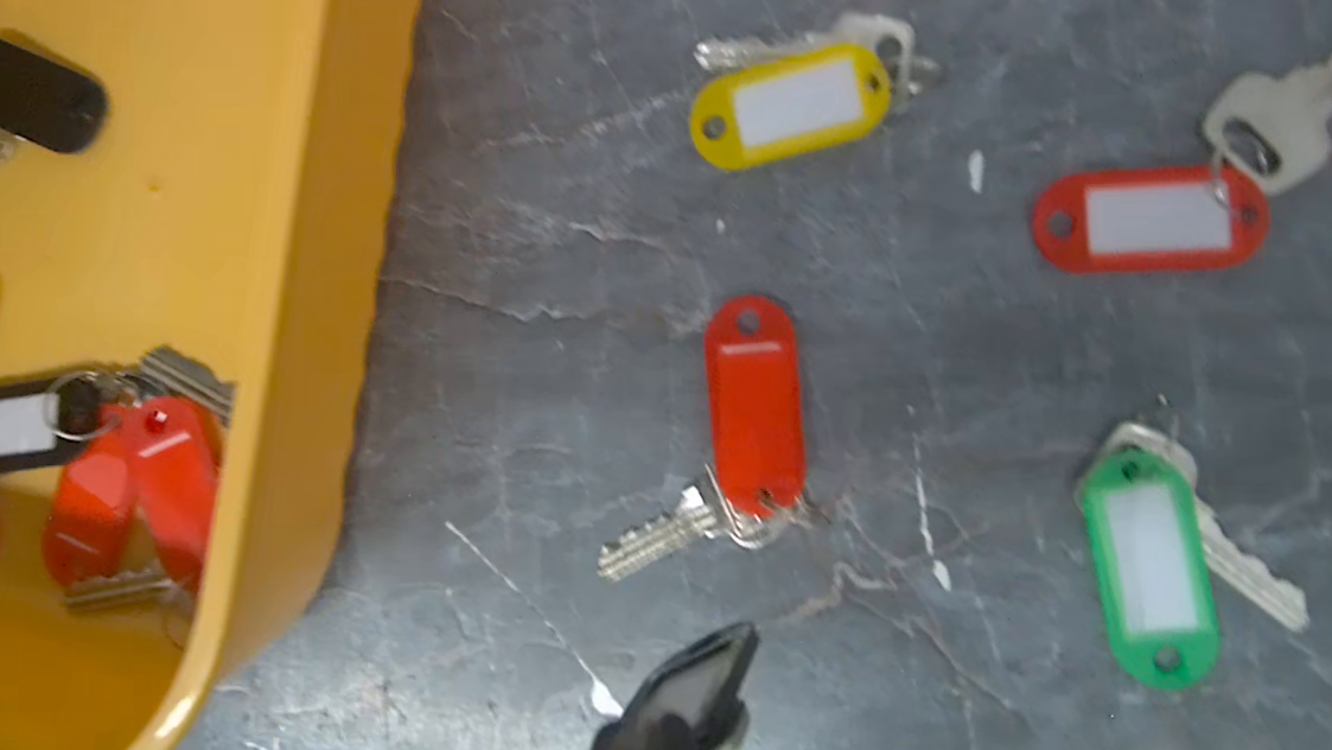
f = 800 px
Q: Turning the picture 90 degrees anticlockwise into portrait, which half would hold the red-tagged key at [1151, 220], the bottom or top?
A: Top
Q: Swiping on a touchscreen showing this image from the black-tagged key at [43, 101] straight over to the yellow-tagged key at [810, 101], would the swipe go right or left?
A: Right
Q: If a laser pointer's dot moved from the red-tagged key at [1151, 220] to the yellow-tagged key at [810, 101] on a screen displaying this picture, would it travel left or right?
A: Left
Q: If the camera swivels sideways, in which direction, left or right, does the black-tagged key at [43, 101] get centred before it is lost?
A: Left
